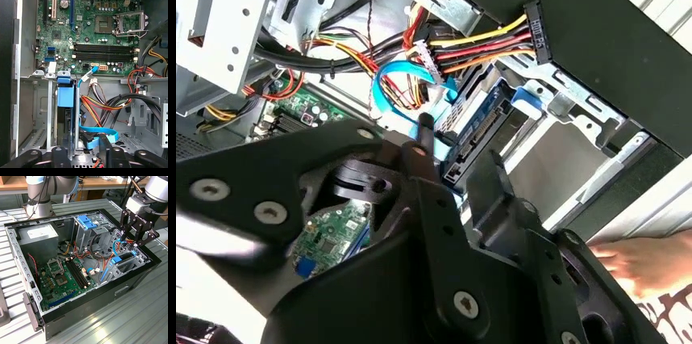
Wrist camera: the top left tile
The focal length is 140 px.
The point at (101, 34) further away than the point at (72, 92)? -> Yep.
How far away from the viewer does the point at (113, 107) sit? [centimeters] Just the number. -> 28.2
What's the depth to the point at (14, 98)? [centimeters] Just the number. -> 17.1
